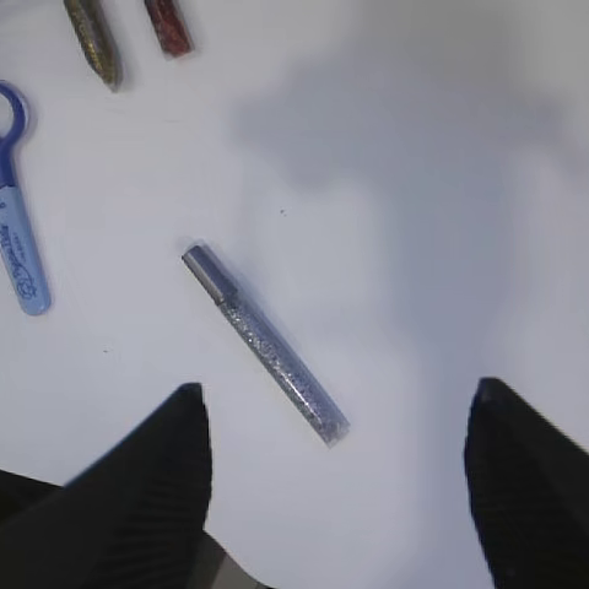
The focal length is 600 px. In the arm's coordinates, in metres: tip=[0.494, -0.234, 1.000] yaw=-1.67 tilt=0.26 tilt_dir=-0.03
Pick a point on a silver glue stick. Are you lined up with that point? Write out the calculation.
Silver glue stick: at (266, 345)
Going straight down, the gripper lands at: (334, 256)
Error right in the picture ~ -0.037 m
Error up in the picture ~ -0.045 m
Picture right, in the arm's axes = (cos(yaw), sin(yaw)) = (cos(-1.67), sin(-1.67)) = (-0.099, -0.995)
Picture up, in the arm's axes = (-sin(yaw), cos(yaw)) = (0.995, -0.099)
Move = error right * picture right + error up * picture up = -0.037 * (-0.099, -0.995) + (-0.045) * (0.995, -0.099) = (-0.041, 0.041) m
Goal = tip + move = (0.494, -0.234) + (-0.041, 0.041) = (0.453, -0.193) m
Distance to move = sqrt((-0.041)**2 + 0.041**2) = 0.058 m
Lined up (within 0.02 m)? 0.058 >= 0.02, so no
